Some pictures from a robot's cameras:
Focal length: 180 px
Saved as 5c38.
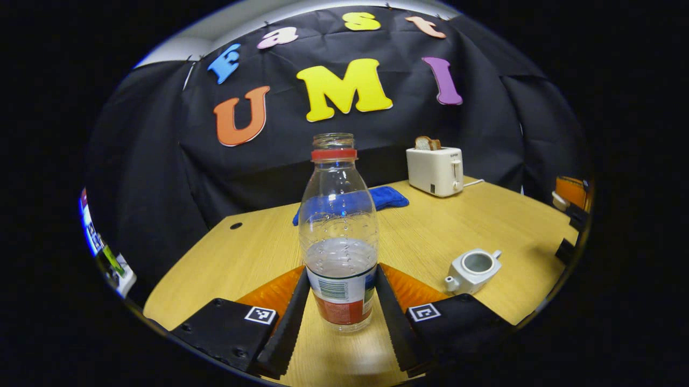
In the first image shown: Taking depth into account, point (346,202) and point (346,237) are 1.0 inches apart.
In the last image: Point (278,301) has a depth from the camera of 3.3 inches.
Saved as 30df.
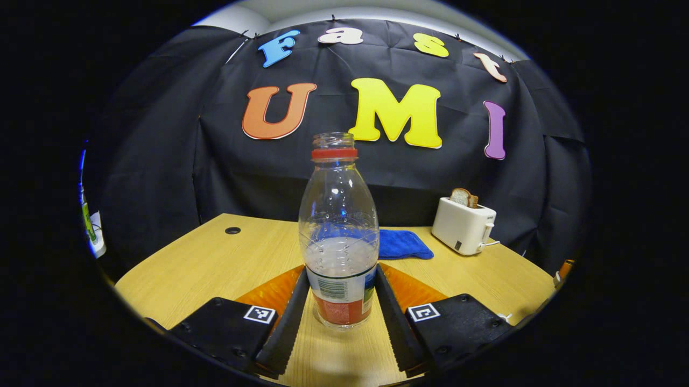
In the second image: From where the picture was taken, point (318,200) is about 4.3 inches away.
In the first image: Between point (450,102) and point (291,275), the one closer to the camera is point (291,275).
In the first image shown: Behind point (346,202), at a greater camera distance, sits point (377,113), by 18.0 inches.
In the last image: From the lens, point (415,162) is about 21.4 inches away.
